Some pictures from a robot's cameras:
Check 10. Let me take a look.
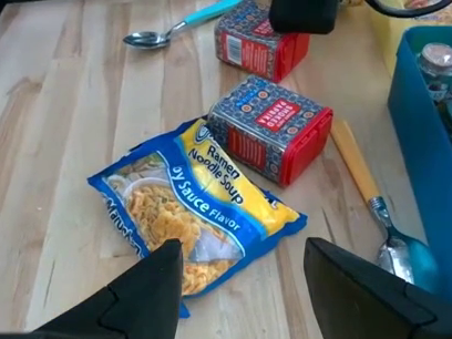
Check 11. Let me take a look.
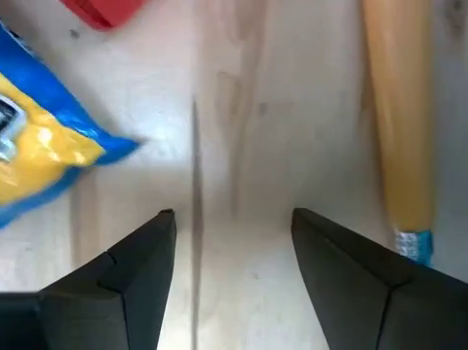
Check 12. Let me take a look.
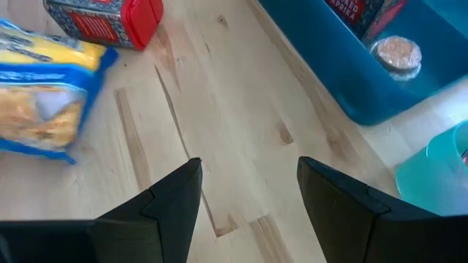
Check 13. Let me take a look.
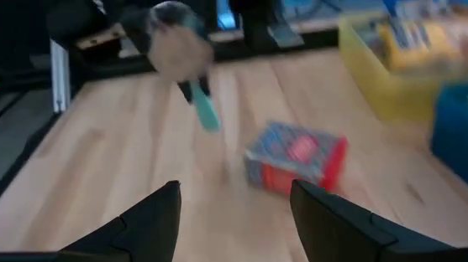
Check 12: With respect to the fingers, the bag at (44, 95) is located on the left.
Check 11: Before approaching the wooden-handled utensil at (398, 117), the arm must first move 1.7in to the right and 1.6in up.
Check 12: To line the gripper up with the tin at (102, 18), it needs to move 4.9in to the left.
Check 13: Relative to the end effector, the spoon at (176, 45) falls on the left.
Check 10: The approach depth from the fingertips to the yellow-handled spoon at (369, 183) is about 7.1in.
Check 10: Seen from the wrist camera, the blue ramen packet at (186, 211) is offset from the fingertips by 1.3in to the left.
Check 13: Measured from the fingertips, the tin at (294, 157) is 6.0in away.
